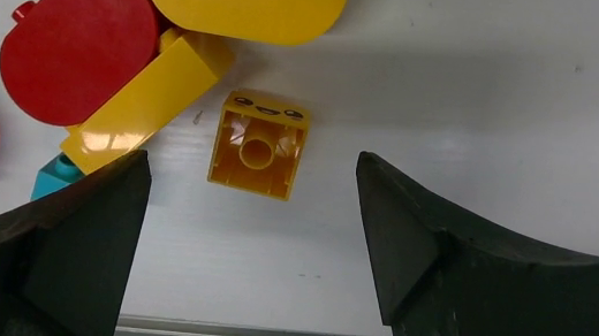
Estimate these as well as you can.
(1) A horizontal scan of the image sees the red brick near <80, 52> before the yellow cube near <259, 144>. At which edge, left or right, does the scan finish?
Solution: Right.
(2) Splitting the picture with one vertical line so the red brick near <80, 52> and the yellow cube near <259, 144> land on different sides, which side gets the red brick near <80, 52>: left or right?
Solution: Left.
